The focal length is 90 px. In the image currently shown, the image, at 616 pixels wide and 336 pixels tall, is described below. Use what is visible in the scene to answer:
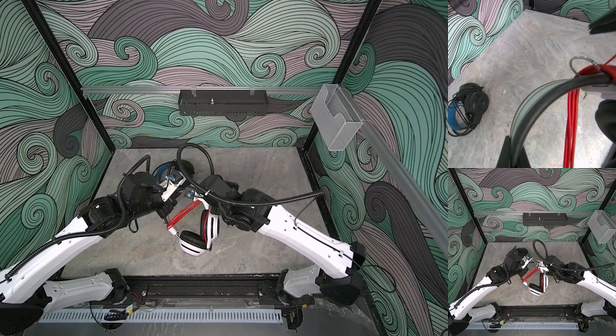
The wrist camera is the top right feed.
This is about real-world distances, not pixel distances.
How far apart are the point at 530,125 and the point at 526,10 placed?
844 mm

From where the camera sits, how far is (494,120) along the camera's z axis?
377 mm

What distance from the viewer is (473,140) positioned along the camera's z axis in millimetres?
344

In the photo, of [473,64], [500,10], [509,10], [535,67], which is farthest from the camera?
[509,10]

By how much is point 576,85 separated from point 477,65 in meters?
0.583

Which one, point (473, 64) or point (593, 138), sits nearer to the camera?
point (593, 138)

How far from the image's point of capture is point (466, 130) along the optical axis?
317 mm

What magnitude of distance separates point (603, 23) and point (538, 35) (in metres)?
0.535

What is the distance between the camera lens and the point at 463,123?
0.373 m

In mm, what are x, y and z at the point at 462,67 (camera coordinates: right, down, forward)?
(-434, -95, 511)

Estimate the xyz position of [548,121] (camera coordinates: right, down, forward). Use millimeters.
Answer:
(59, 133, 374)

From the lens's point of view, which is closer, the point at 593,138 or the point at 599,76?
the point at 599,76

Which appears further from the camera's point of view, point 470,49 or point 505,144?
point 470,49

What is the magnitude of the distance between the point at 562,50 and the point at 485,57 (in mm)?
434

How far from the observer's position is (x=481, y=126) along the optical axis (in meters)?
0.368

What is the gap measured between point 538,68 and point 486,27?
16.00 inches

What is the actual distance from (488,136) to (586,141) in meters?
0.350

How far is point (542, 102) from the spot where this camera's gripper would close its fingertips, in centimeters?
5.4

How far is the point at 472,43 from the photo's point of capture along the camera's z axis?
51.1 centimetres

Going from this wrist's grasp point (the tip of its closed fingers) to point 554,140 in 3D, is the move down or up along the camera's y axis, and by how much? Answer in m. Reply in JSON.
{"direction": "down", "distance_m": 0.130}

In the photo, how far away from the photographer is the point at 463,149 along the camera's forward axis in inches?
12.95

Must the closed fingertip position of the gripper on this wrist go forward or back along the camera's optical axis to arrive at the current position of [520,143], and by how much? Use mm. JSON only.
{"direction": "back", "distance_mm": 26}

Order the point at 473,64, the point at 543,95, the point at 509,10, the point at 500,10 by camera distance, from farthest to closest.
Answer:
the point at 509,10 > the point at 500,10 > the point at 473,64 > the point at 543,95

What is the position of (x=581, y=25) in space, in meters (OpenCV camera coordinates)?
(0.255, -0.294, 0.589)

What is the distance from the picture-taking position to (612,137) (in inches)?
5.30

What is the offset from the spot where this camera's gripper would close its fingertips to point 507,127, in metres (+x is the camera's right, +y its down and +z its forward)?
(-0.080, 0.111, 0.274)

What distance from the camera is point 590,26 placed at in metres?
0.109
